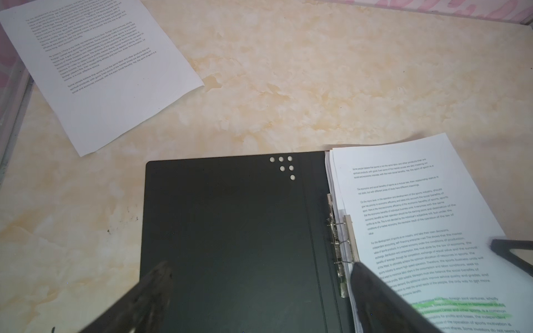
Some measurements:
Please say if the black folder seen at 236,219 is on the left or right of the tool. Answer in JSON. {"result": "left"}
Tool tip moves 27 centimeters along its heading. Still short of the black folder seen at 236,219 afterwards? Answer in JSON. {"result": false}
